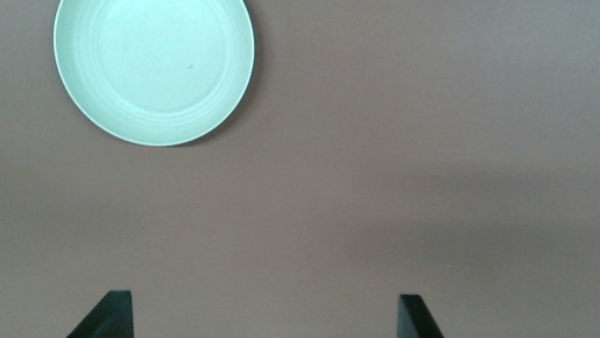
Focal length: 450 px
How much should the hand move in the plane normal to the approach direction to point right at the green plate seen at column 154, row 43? 15.4 cm to the left; 12.7 cm up
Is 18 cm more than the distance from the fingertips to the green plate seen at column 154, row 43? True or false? False
